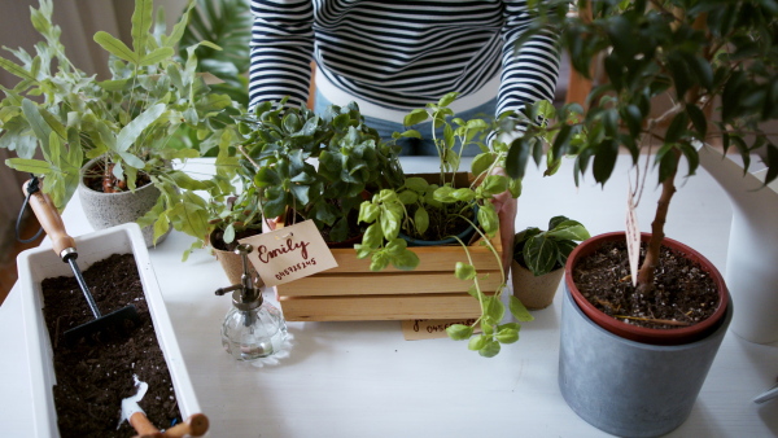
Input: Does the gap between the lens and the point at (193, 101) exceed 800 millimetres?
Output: Yes
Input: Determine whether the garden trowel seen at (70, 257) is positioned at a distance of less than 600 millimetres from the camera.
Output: No
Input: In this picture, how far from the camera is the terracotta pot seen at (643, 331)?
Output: Close to 867 millimetres.
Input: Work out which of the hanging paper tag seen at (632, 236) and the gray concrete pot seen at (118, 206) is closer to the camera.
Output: Going with the hanging paper tag.
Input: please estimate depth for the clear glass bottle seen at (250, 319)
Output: I'd say 1034 millimetres.
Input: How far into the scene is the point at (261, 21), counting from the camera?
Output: Looks like 1309 millimetres.
